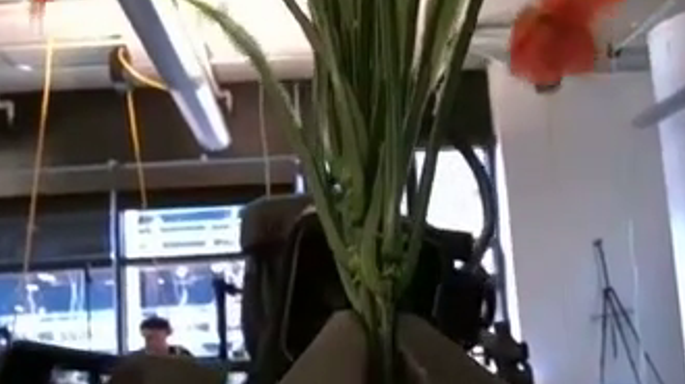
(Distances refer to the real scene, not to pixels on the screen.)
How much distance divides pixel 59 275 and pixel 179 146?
118.8 centimetres

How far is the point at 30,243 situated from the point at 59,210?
0.296 metres

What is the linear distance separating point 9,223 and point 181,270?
1.250 m

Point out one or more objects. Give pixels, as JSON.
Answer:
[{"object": "flower stem", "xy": [378, 248]}]

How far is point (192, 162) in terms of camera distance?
462.5 cm

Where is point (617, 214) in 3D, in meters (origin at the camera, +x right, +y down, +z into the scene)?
(1.913, 0.166, 4.748)

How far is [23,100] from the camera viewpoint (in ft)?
15.532

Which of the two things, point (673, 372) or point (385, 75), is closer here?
point (385, 75)

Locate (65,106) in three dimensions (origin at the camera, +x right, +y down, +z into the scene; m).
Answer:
(-1.965, -0.599, 4.720)

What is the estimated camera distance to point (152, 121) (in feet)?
15.422

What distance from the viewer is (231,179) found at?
458.7cm

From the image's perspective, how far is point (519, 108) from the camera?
5071 mm

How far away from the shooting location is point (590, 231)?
4759 mm

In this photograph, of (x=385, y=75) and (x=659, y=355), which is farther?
(x=659, y=355)

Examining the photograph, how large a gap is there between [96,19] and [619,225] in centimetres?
372.4

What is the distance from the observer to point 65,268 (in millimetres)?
4441

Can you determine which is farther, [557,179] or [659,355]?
[557,179]

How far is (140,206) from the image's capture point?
455.8 cm
